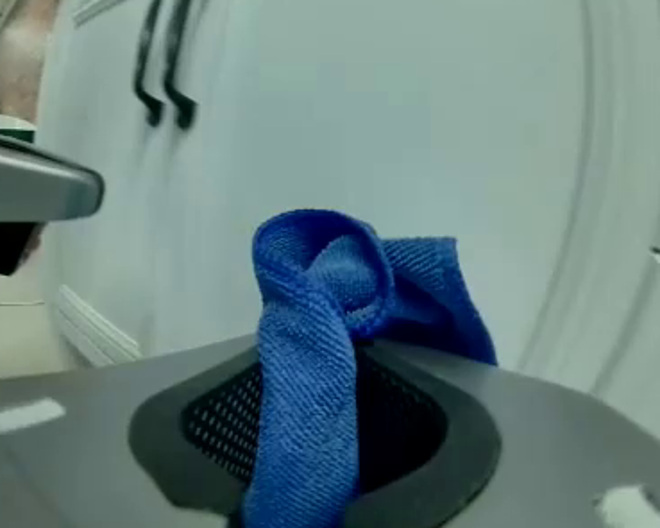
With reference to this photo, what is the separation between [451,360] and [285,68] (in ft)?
0.524

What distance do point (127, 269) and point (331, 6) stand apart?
263 mm

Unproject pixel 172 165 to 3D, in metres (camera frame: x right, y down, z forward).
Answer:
(-0.114, -0.067, 0.167)

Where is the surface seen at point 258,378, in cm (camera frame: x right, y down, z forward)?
(-2.3, 3.9, 8.9)

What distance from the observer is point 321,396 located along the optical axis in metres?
0.084

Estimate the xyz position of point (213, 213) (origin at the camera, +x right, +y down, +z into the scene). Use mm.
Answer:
(-76, -31, 165)

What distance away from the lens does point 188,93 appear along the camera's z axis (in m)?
0.145

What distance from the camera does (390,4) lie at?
0.317ft

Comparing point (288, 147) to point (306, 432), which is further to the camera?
point (288, 147)

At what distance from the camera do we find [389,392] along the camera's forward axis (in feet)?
0.272

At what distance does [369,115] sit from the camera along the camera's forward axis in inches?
4.70

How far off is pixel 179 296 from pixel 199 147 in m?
0.114

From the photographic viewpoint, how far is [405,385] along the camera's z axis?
78 mm

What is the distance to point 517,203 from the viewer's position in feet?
0.362

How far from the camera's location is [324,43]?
0.373 feet

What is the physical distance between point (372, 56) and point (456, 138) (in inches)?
2.35

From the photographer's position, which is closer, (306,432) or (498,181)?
(306,432)

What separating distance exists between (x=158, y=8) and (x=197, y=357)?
0.219 metres

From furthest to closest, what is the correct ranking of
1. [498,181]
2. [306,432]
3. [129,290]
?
1. [129,290]
2. [498,181]
3. [306,432]

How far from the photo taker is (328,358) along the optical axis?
86mm

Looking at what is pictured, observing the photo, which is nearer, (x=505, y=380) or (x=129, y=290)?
(x=505, y=380)

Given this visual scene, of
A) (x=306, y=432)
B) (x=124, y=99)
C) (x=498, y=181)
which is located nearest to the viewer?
(x=306, y=432)

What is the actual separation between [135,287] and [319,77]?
23.3cm
